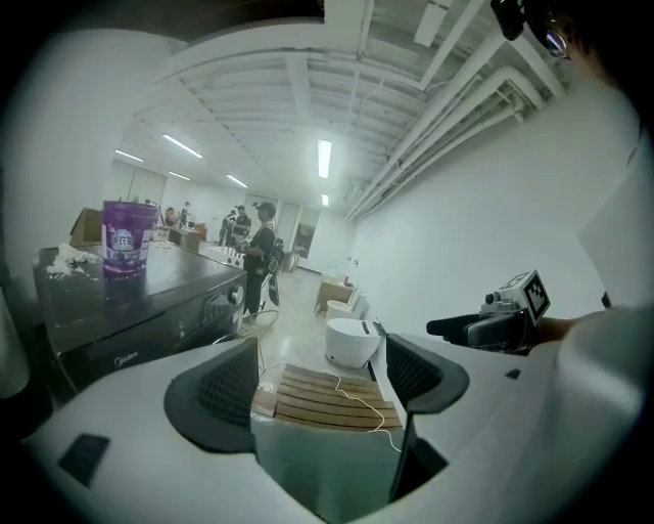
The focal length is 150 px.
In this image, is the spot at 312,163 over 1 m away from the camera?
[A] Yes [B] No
A
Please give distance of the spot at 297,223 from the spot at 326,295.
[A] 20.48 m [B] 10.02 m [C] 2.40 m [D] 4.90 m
C
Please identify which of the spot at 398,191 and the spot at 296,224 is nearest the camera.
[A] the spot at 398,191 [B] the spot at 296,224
A
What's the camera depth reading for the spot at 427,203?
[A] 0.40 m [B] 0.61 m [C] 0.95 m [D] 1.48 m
D
